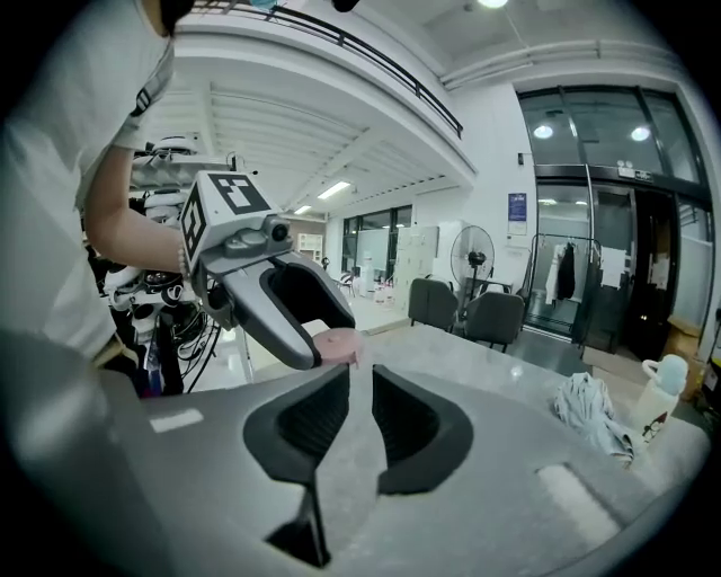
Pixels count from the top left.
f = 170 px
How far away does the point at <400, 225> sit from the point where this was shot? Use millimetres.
It's 4263 millimetres away.
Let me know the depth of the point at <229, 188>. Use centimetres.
Its depth is about 11.6 centimetres.
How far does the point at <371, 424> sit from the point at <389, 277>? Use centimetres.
Somewhere around 446.9 centimetres.
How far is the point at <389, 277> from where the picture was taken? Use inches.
The point at <389, 277> sits about 182.0 inches away.
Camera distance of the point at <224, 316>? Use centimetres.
Depth: 13.3 centimetres.
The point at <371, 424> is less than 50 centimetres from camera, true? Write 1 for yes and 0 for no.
1
